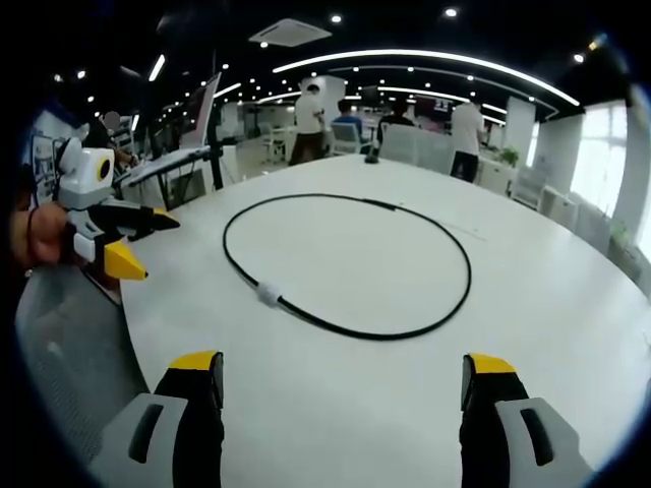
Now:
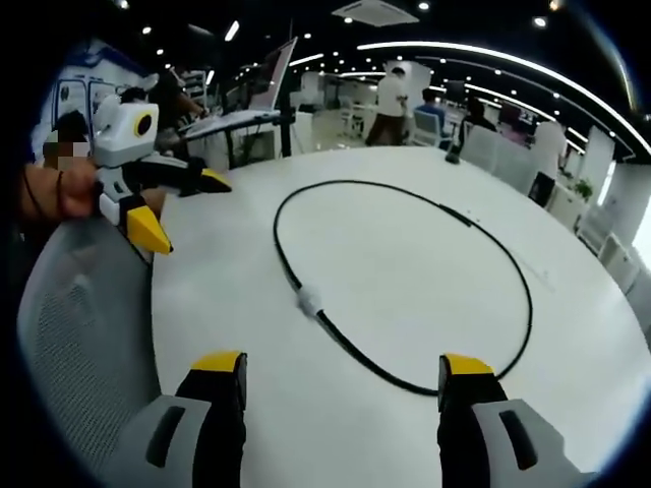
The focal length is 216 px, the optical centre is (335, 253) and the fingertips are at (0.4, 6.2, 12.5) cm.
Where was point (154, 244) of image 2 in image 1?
[131, 272]
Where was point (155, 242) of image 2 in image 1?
[132, 270]
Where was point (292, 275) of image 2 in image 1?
[248, 277]
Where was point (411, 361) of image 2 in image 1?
[367, 318]
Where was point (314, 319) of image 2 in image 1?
[276, 306]
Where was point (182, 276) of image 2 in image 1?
[153, 305]
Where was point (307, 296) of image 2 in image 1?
[265, 287]
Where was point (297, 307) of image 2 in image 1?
[258, 301]
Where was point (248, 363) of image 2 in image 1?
[224, 362]
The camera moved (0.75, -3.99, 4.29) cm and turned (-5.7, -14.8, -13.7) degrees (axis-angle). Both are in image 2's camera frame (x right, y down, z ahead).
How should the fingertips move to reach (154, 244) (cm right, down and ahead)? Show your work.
In image 1: (131, 272)
Lens distortion: too large to triangulate
Depth ≈ 14.5 cm
Right of the camera ≈ -16.4 cm
Down from the camera ≈ -0.8 cm
Offset = (right, down, depth) - fingertips = (-16.4, -0.8, 14.5) - (0.4, 6.2, 12.5) = (-16.8, -7.0, 2.0) cm
If I closed now, would that point be between the fingertips? no
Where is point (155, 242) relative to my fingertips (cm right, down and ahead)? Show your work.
In image 1: (132, 270)
Lens distortion: too large to triangulate
Depth ≈ 14.5 cm
Right of the camera ≈ -16.3 cm
Down from the camera ≈ -1.0 cm
Offset = (right, down, depth) - fingertips = (-16.3, -1.0, 14.5) - (0.4, 6.2, 12.5) = (-16.7, -7.2, 2.0) cm
If I closed now, would that point be between the fingertips? no
